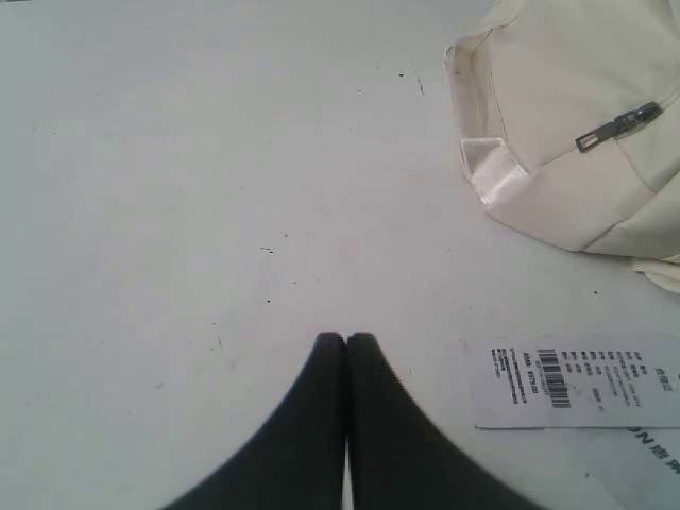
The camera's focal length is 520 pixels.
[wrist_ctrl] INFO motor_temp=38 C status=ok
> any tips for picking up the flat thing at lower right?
It's thin and lies flat, so lift it gently by an edge and try not to crease or scratch the print.
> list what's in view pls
A cream bag-like item with a dark zip pull, a pale label with a barcode, part of another printed piece below it, and a dark gripper over a scuffed white surface.
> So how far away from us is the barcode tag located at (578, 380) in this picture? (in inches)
9.7
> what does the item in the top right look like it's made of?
It looks like a soft, flexible cream material, either fabric or something leather-like.
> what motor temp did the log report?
The log reported a motor temp of 38 C.
